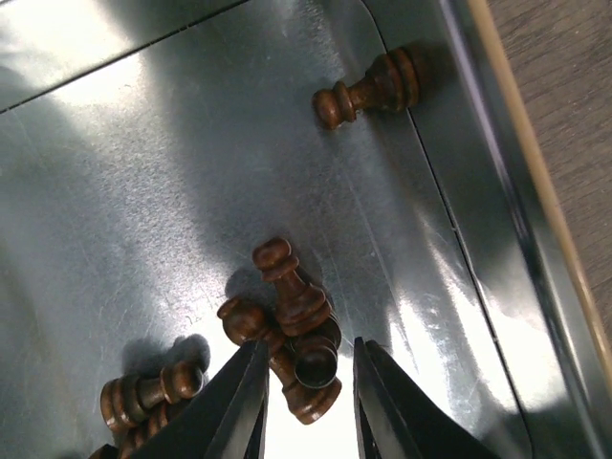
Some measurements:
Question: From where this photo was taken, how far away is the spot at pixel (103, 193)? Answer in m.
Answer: 0.116 metres

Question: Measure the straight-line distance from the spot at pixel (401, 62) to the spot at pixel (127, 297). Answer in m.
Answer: 0.108 metres

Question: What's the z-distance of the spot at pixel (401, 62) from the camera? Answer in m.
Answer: 0.097 metres

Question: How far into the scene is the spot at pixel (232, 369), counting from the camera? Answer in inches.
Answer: 2.9 inches

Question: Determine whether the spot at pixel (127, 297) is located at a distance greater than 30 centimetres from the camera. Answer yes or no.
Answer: no

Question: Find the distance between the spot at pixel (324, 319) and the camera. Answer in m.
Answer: 0.108 metres

